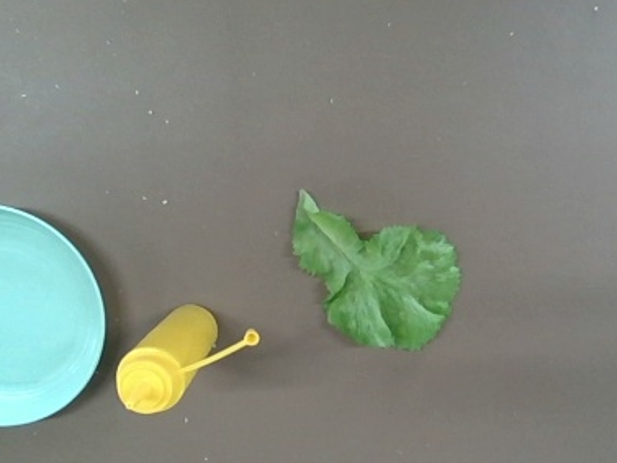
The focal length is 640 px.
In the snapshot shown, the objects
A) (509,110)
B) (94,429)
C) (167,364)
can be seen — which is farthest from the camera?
(94,429)

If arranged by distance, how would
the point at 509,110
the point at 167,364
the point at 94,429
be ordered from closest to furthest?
the point at 167,364, the point at 509,110, the point at 94,429

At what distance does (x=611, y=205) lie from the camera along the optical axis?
550mm

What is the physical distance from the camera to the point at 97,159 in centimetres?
55.5

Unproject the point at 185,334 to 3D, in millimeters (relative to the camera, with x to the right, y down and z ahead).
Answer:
(-93, 79, 480)

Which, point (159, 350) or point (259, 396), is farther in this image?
point (259, 396)

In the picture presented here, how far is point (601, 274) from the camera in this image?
0.56 meters

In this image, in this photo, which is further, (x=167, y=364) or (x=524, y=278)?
(x=524, y=278)

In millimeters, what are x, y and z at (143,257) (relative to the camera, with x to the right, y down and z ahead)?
(-146, 24, 564)

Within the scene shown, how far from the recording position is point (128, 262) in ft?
1.85

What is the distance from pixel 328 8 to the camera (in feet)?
1.77

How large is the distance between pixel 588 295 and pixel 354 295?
0.693ft

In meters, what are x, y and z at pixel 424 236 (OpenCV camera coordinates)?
(0.102, 0.005, 0.553)

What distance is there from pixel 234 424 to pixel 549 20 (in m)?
0.45

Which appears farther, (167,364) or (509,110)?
(509,110)

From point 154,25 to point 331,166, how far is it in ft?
0.62

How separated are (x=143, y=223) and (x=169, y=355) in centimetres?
16.9

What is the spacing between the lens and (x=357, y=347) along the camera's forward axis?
22.40 inches

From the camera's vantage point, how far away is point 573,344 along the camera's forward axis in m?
0.56

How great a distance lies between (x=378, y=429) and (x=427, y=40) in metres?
0.35

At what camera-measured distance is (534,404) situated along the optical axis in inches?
22.47

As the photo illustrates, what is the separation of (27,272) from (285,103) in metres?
0.27

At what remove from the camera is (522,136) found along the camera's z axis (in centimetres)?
54.6
